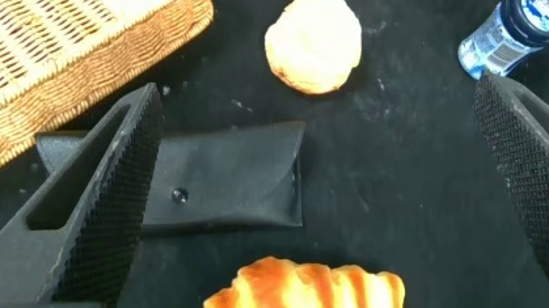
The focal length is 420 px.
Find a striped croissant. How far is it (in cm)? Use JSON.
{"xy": [284, 299], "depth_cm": 23.5}
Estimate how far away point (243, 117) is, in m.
0.326
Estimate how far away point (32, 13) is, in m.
0.320
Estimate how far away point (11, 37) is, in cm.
30.9
